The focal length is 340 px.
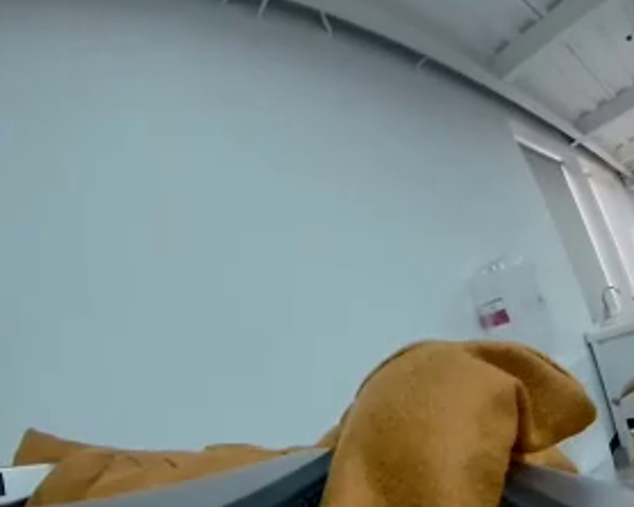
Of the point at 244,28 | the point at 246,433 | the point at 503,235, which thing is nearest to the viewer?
the point at 246,433

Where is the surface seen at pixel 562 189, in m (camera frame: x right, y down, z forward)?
(2.401, -0.705, 2.853)

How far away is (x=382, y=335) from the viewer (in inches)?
41.00

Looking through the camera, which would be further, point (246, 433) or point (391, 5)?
point (391, 5)

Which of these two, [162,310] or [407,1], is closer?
[162,310]

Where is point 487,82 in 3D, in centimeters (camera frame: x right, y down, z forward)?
(113.9, -124.9, 212.5)

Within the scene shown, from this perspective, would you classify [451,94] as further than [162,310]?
Yes

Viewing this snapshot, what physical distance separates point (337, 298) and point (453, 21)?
1.92 metres

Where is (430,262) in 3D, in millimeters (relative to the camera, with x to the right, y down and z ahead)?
(433, 31, 1270)

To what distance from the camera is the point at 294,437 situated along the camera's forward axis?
80.2cm

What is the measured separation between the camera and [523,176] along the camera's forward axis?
204.4cm

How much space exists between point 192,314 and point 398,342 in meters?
0.62

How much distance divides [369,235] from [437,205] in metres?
0.45

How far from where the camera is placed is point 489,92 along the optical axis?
2384 millimetres

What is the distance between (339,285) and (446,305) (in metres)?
0.46

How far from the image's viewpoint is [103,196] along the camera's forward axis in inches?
33.66

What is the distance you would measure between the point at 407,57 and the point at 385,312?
1.64 m

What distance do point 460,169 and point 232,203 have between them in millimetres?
1208

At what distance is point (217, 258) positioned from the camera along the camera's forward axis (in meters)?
0.92

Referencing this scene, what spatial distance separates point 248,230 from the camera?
998mm

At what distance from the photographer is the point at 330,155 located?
1.27 meters

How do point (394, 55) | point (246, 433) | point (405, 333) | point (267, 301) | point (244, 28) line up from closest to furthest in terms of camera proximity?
1. point (246, 433)
2. point (267, 301)
3. point (405, 333)
4. point (244, 28)
5. point (394, 55)

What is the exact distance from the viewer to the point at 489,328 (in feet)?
3.81
